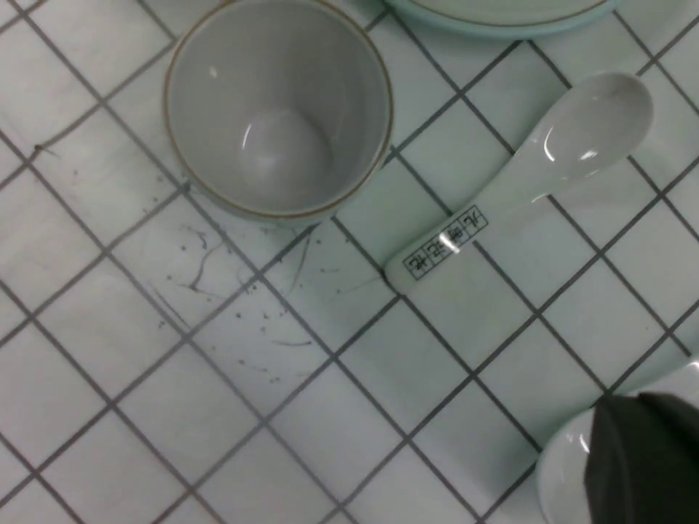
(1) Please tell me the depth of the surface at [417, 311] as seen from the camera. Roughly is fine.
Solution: Approximately 0.29 metres
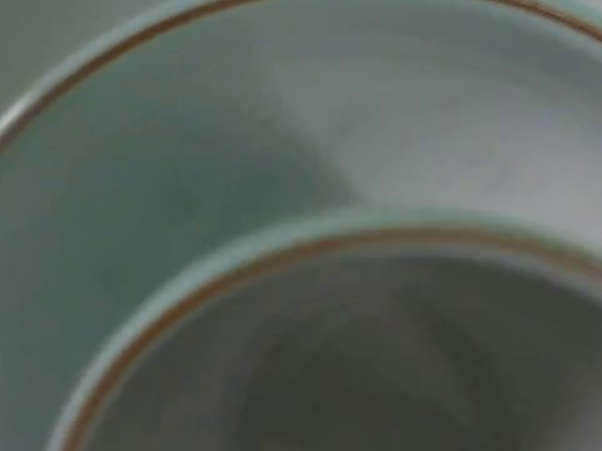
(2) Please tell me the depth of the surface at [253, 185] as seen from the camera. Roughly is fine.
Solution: Approximately 0.19 metres
